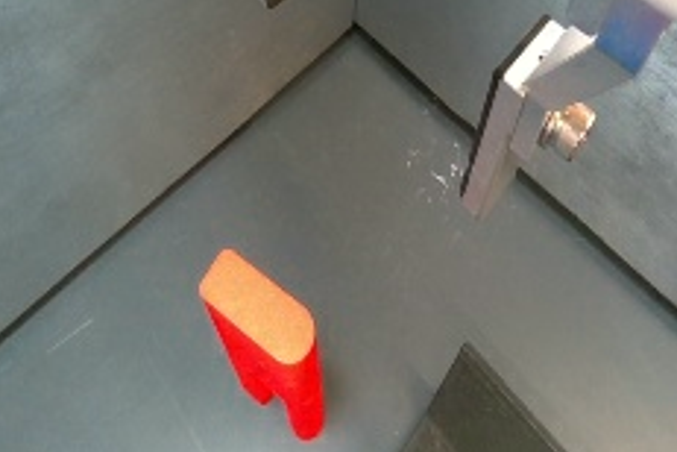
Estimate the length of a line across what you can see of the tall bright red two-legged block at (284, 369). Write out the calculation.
Physical size ≈ 10.2 cm
Edge pixels: (230, 251), (315, 435)
Size in pixels = √((315 - 230)² + (435 - 251)²) = 203 px
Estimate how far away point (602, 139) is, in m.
0.307
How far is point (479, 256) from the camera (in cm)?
31.4
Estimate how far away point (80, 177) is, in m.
0.302
